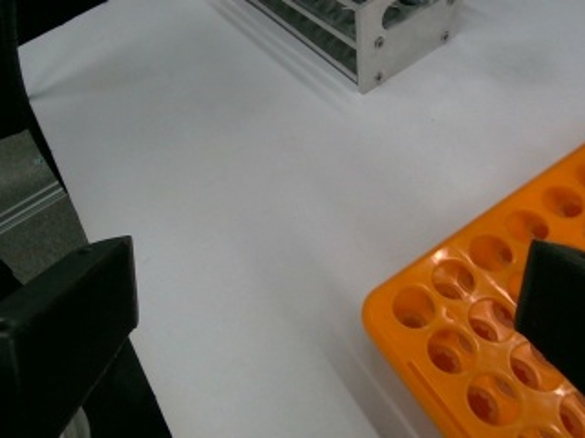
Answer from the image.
Q1. What's the distance to the spot at [351, 252] from the camera position?
A1. About 0.248 m.

Q2. How far back from the lens is the spot at [326, 250]?
A2. About 0.252 m.

Q3. Estimate the distance between the camera and the spot at [423, 365].
A3. About 0.162 m.

Q4. hey which is further back, the spot at [403, 280] or the spot at [315, 73]
A4. The spot at [315, 73].

Q5. The spot at [428, 114] — depth?
A5. About 0.296 m.

Q6. In this picture, how far from the camera is the spot at [108, 55]?
A6. About 0.418 m.

